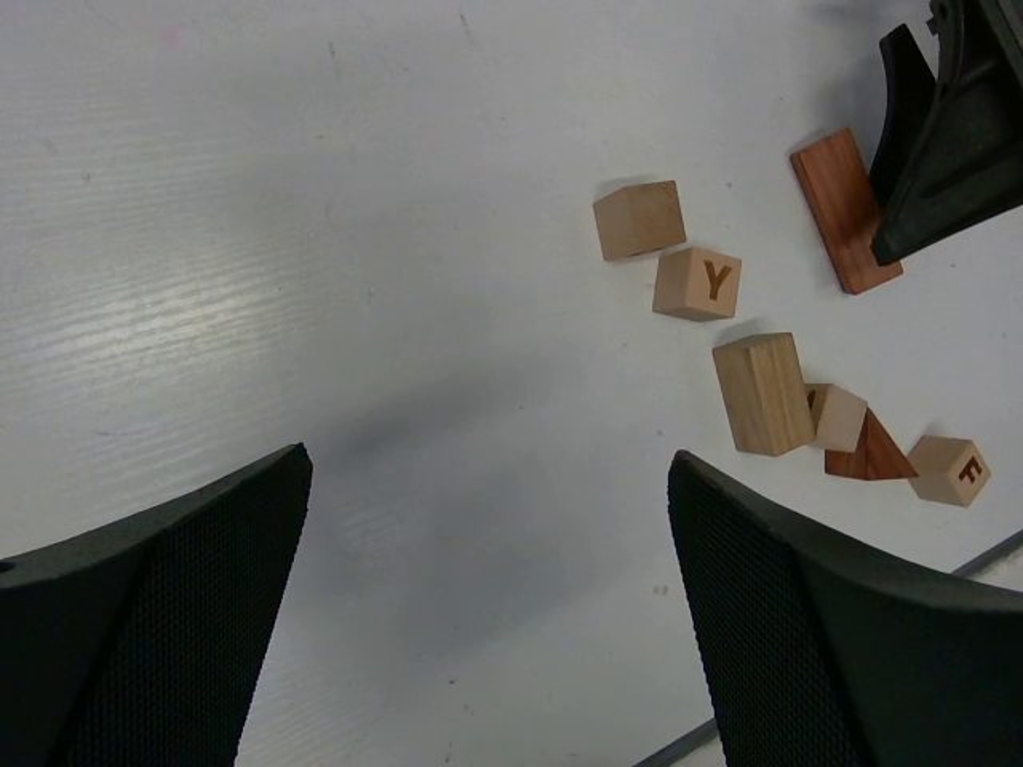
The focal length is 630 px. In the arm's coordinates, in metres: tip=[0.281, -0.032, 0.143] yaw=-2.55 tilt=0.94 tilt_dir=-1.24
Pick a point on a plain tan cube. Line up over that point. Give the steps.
Plain tan cube: at (636, 216)
Going straight down, the gripper lands at: (394, 430)
Error right in the picture ≈ 0.106 m
Error up in the picture ≈ 0.100 m
Picture right, in the arm's axes = (cos(yaw), sin(yaw)) = (cos(-2.55), sin(-2.55)) = (-0.830, -0.558)
Picture up, in the arm's axes = (-sin(yaw), cos(yaw)) = (0.558, -0.830)
Move = error right · picture right + error up · picture up = 0.106 · (-0.830, -0.558) + 0.100 · (0.558, -0.830) = (-0.032, -0.142) m
Target = tip + move = (0.281, -0.032) + (-0.032, -0.142) = (0.249, -0.174) m
Distance to move = √((-0.032)² + (-0.142)²) = 0.146 m
Lined up to begin with (within 0.02 m)? 0.146 ≥ 0.02, so no
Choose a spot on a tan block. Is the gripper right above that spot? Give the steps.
Tan block: at (953, 472)
Going straight down, the gripper lands at: (394, 430)
Error right in the picture ≈ 0.326 m
Error up in the picture ≈ -0.025 m
Picture right, in the arm's axes = (cos(yaw), sin(yaw)) = (cos(-2.55), sin(-2.55)) = (-0.830, -0.558)
Picture up, in the arm's axes = (-sin(yaw), cos(yaw)) = (0.558, -0.830)
Move = error right · picture right + error up · picture up = 0.326 · (-0.830, -0.558) + (-0.025) · (0.558, -0.830) = (-0.285, -0.161) m
Target = tip + move = (0.281, -0.032) + (-0.285, -0.161) = (-0.004, -0.193) m
Distance to move = √((-0.285)² + (-0.161)²) = 0.327 m
Lined up (within 0.02 m)? 0.327 ≥ 0.02, so no
